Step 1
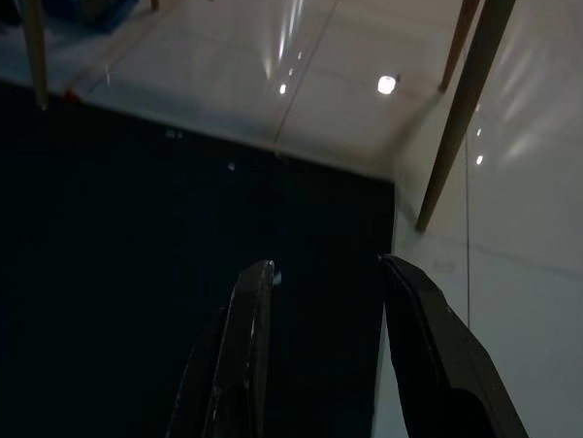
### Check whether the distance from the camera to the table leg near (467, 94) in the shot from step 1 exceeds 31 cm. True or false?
True

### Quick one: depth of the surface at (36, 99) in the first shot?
112.4 cm

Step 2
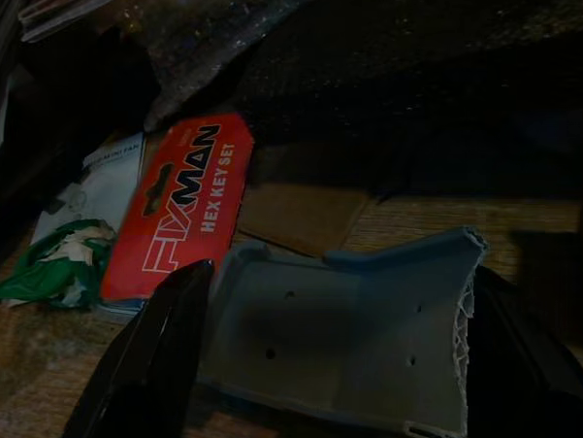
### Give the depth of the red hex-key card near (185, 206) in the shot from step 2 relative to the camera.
16.8 cm

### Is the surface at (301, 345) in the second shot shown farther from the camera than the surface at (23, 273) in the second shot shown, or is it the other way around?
The surface at (23, 273) in the second shot shown

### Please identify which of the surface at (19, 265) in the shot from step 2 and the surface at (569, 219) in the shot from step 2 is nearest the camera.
The surface at (569, 219) in the shot from step 2

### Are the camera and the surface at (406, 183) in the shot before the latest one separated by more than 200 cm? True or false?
False

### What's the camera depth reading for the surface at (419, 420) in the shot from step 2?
8.2 cm

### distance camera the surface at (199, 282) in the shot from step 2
10.1 cm

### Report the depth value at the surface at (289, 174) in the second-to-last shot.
106.0 cm

